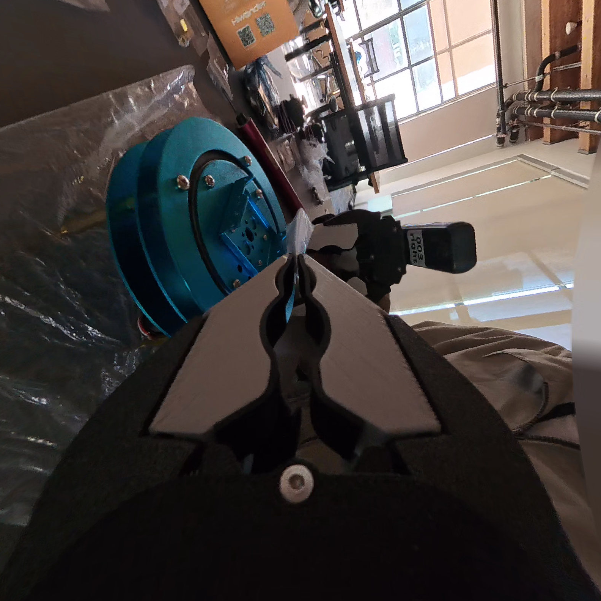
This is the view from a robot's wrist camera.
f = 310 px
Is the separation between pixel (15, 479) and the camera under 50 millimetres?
No
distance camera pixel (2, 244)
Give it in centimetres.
The depth is 12.7 centimetres.
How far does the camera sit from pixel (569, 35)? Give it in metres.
It's 3.737 metres away.
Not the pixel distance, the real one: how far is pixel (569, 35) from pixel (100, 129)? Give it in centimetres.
approx 604.3 centimetres
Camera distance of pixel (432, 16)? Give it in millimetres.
That's 4637 millimetres.
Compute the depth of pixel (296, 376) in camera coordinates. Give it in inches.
16.0 inches.
